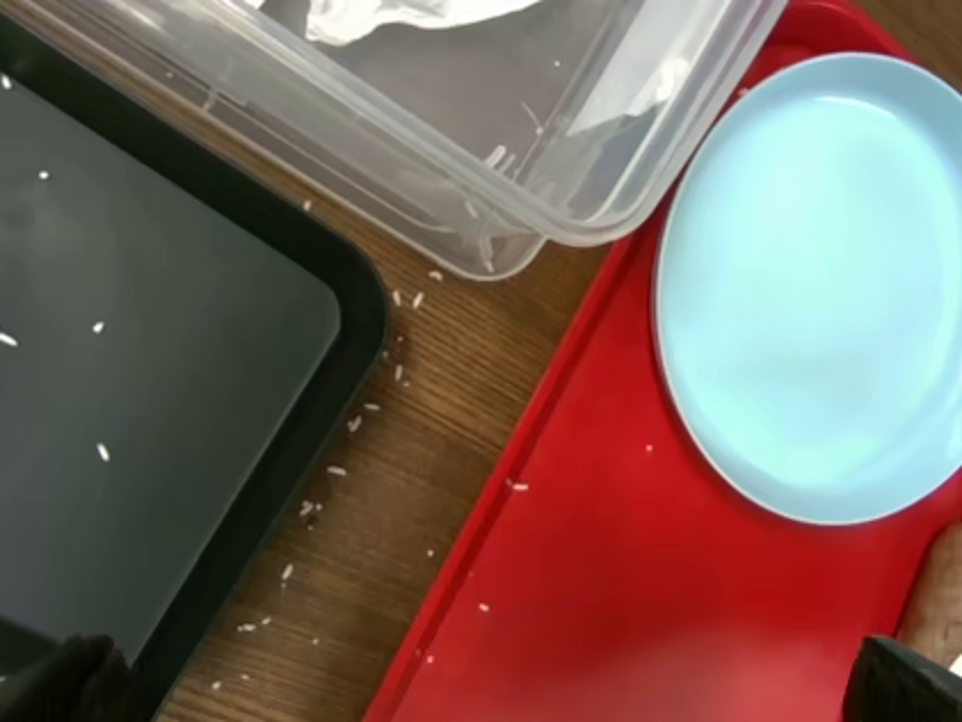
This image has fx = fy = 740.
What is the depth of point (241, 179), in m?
0.230
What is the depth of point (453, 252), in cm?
25.8
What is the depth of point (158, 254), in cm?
23.4
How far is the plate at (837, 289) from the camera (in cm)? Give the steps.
Actual span ≈ 18.6 cm
Opposite edges: (844, 53), (844, 524)
Apparent span = 524 − 53 = 471 px
Distance = focal length × actual span ÷ apparent span = 740 × 18.6 ÷ 471 = 29.2 cm
